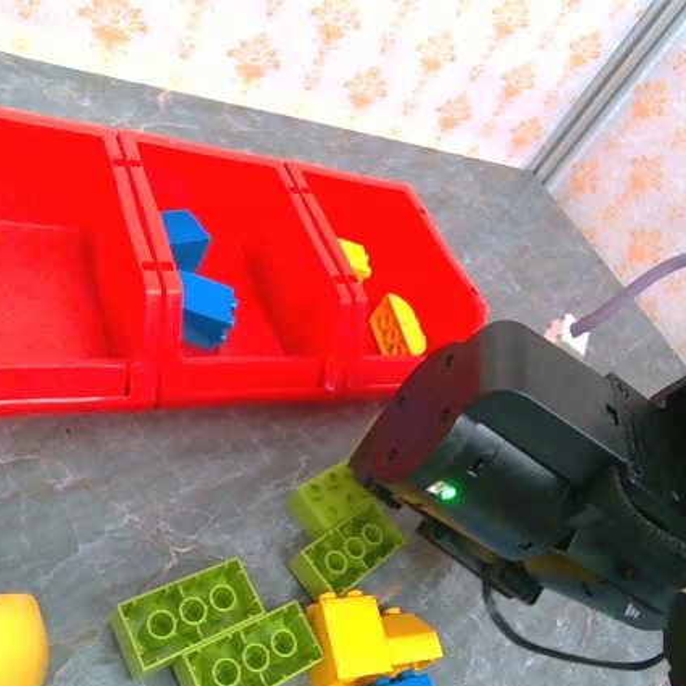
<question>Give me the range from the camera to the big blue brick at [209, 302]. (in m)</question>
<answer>0.403 meters.</answer>
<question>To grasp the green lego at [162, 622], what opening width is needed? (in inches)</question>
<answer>1.2 inches.</answer>
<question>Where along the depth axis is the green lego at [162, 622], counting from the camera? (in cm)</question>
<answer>29.3 centimeters.</answer>
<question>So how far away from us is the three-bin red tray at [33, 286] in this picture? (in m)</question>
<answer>0.391 meters.</answer>
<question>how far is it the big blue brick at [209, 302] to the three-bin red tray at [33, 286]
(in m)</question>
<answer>0.108 meters.</answer>
